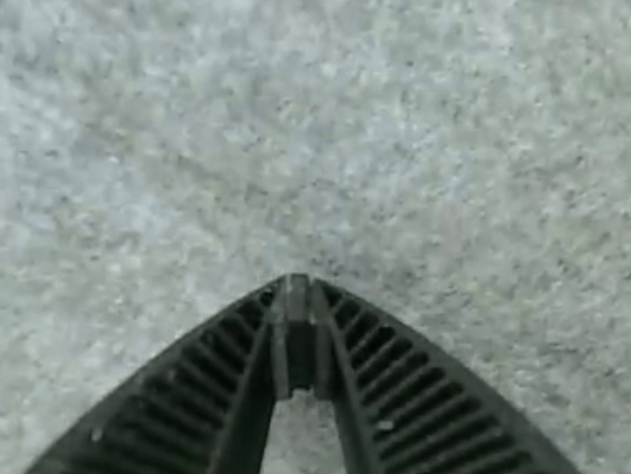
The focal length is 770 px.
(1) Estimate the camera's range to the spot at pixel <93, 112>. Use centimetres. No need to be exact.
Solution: 12 cm
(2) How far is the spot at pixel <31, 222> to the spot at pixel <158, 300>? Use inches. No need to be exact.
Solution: 1 in
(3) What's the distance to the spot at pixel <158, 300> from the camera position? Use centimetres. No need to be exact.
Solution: 13 cm
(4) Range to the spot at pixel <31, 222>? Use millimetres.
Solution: 123 mm
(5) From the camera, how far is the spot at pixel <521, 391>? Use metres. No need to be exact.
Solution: 0.13 m
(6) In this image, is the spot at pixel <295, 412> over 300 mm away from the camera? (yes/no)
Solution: no
